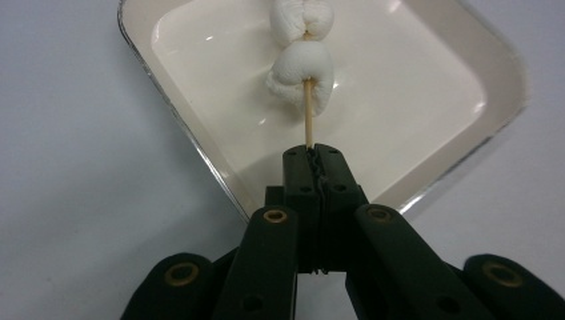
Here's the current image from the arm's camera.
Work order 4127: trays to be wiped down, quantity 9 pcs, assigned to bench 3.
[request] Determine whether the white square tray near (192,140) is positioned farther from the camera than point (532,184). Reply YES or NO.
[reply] NO
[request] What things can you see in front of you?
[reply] I can see a thin wooden stick with soft white pieces on it, a pale tray, and my black gripper.
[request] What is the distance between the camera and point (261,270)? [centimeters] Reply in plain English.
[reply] Relative to the camera, point (261,270) sits at a depth of 5.3 cm.
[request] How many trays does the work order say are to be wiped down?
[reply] 9 pcs
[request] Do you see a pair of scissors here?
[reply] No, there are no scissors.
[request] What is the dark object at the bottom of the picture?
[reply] It is my black gripper.
